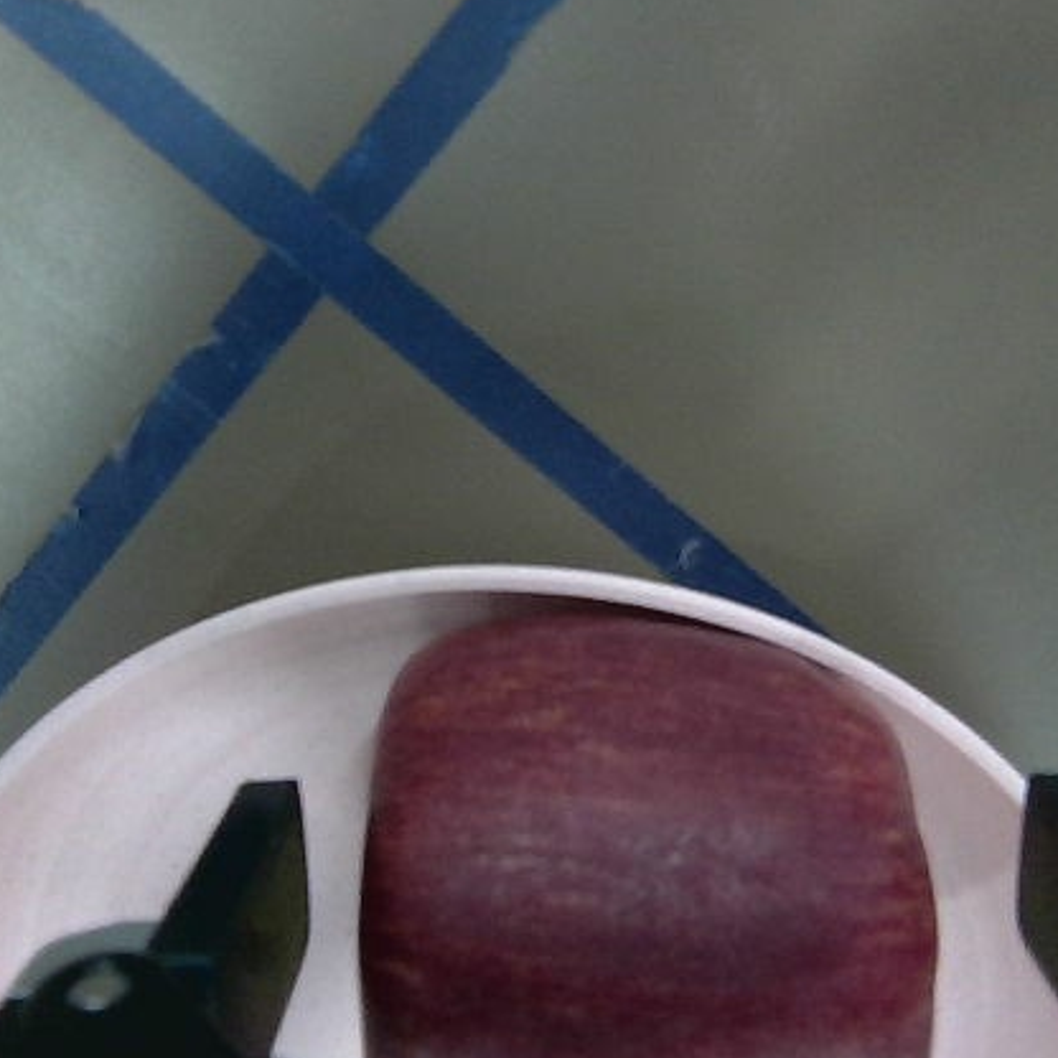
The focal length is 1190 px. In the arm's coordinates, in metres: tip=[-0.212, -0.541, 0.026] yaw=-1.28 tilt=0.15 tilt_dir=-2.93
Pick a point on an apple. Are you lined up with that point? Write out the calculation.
Apple: pixel (654, 883)
Spot straight below the gripper: (658, 813)
Error right in the image ~ -0.002 m
Error up in the image ~ 0.015 m, ignoring height (the point only appears below the landing spot because of the viewpoint)
Image right, in the arm's axes = (cos(yaw), sin(yaw)) = (cos(-1.28), sin(-1.28)) = (0.287, -0.958)
Image up, in the arm's axes = (-sin(yaw), cos(yaw)) = (0.958, 0.287)
Move = error right * image right + error up * image up = -0.002 * (0.287, -0.958) + 0.015 * (0.958, 0.287) = (0.014, 0.006) m
New position = tip + move = (-0.212, -0.541) + (0.014, 0.006) = (-0.198, -0.535) m
Distance to move = sqrt(0.014**2 + 0.006**2) = 0.015 m
Lined up (within 0.02 m)? 0.015 < 0.02, so yes
